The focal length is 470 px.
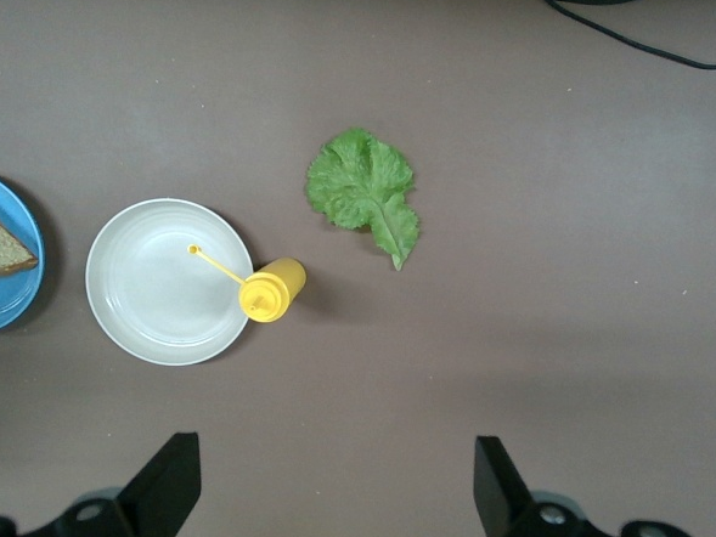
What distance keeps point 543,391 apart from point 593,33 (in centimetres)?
43.9

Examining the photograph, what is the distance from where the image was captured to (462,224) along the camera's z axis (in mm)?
570

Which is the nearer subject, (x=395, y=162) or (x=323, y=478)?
(x=395, y=162)

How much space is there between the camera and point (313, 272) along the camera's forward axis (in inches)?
22.82

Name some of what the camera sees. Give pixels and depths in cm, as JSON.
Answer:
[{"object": "lettuce", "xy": [364, 188], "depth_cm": 55.1}]

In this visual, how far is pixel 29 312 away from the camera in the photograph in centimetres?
58.9

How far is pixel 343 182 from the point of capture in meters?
0.553

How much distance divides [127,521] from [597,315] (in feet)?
1.939

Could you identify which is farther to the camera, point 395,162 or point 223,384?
point 223,384

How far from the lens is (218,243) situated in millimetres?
564

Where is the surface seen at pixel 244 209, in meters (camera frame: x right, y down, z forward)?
(-0.136, -0.071, 0.571)

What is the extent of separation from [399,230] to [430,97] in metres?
0.160

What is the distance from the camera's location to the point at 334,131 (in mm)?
559

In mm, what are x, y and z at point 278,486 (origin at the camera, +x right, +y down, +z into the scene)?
(-103, 286, 614)

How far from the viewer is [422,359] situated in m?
0.590

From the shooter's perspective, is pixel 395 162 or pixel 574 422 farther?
pixel 574 422

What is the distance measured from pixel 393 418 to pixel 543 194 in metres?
0.337

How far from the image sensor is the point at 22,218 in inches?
21.90
